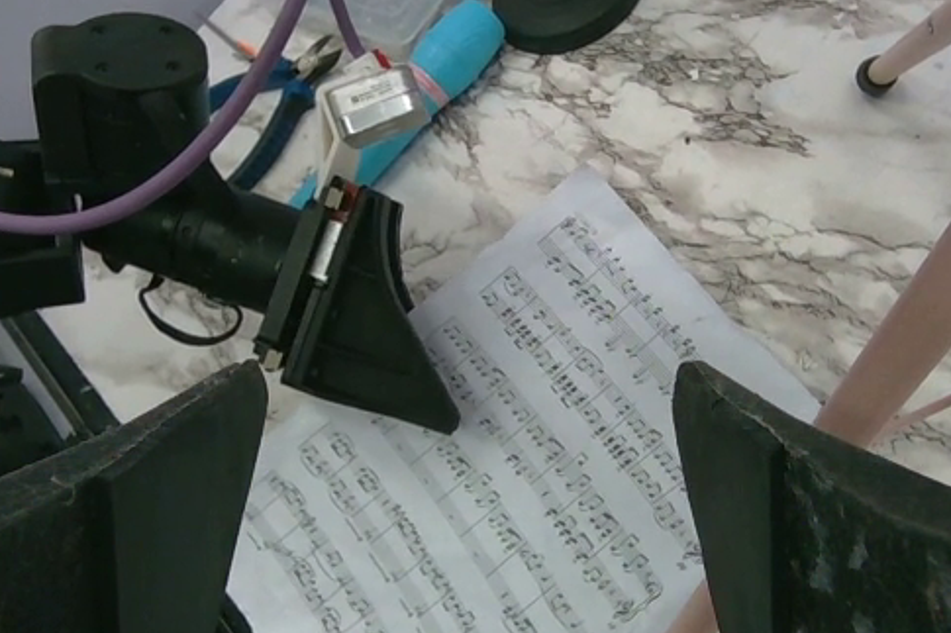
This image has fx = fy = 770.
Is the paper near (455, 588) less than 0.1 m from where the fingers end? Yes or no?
no

